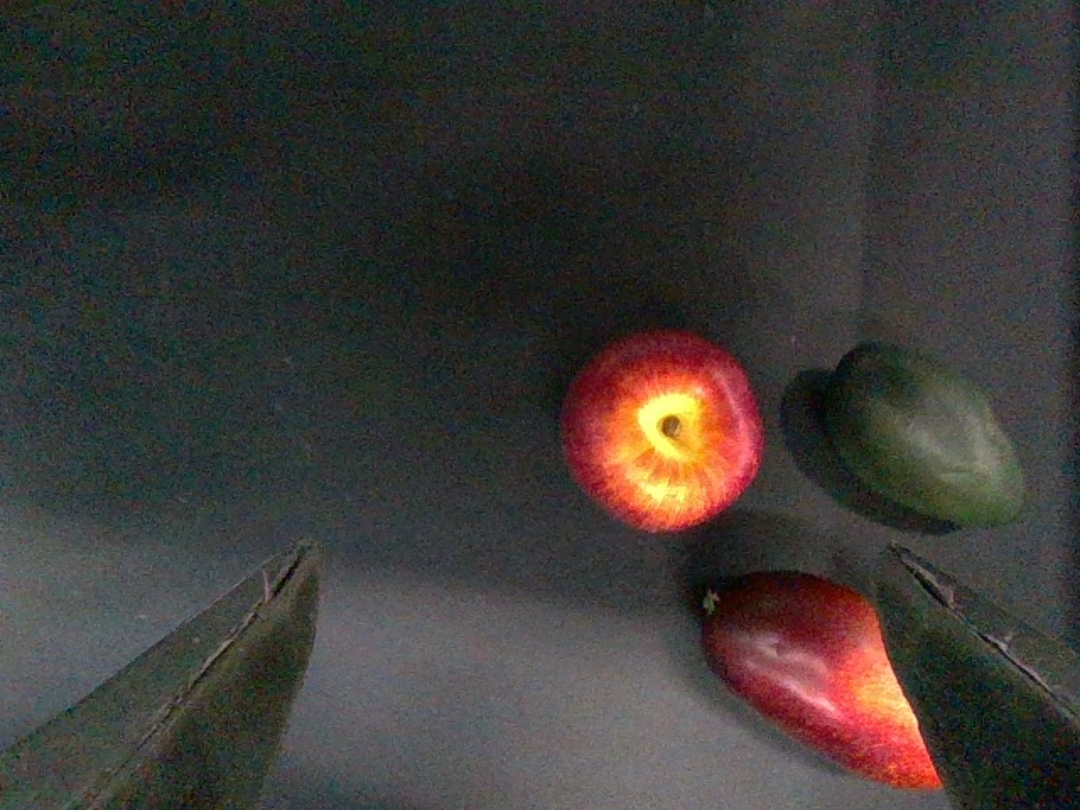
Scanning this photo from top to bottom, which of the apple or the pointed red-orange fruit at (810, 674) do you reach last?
the pointed red-orange fruit
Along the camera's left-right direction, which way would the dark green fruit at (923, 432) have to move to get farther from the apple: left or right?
right
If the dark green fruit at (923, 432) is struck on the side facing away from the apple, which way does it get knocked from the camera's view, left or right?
left
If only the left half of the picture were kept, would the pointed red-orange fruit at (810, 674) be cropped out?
yes
